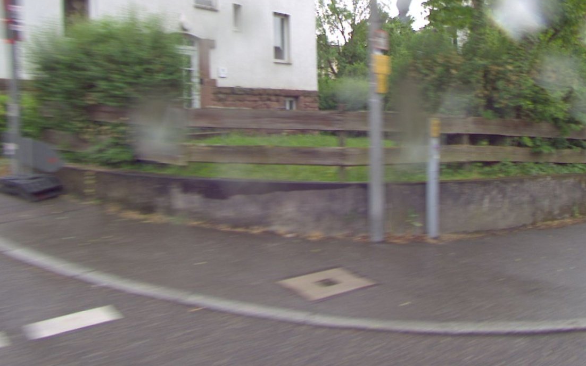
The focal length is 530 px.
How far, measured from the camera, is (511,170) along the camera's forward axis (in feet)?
25.6

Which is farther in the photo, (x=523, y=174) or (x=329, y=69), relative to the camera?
(x=329, y=69)

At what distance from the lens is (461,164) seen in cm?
756

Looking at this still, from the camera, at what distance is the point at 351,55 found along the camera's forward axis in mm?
40905

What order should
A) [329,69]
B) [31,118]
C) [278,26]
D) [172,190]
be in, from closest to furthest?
1. [172,190]
2. [31,118]
3. [278,26]
4. [329,69]

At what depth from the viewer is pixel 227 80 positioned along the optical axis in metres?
15.7

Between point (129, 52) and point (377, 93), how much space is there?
322 centimetres

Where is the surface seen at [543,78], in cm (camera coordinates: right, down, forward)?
(395, -158, 817)

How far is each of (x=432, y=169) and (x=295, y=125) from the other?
2.37m

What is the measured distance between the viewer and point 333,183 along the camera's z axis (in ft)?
19.9

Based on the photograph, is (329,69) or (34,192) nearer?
(34,192)

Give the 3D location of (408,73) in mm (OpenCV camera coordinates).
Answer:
(1716, -1565, 7708)

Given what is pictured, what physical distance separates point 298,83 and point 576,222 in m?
11.8

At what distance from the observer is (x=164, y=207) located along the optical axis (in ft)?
20.6

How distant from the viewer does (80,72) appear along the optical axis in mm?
7205

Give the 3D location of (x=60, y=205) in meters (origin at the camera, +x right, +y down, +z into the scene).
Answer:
(-2.77, 0.25, 6.42)

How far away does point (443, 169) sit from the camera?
7516 millimetres

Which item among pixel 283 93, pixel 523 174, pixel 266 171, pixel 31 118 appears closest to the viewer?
pixel 266 171

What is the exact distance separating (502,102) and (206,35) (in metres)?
9.64

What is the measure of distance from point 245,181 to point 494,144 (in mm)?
3962

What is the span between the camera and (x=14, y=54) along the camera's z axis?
21.5 ft

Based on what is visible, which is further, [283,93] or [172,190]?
[283,93]

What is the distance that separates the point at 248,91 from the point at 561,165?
9938mm
